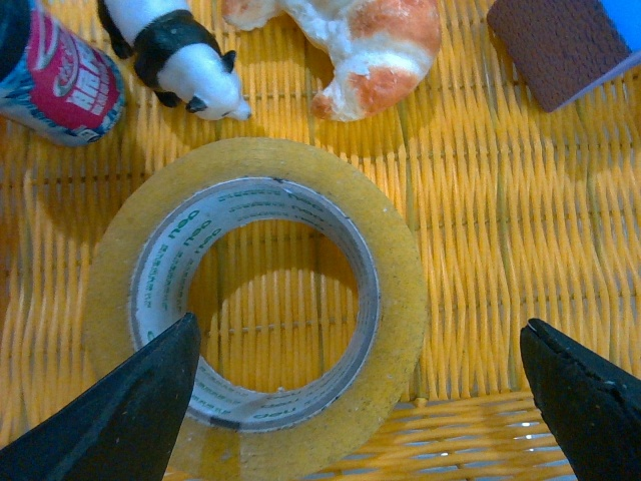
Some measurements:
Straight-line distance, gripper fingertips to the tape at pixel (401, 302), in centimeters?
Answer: I'd put it at 3.0 cm.
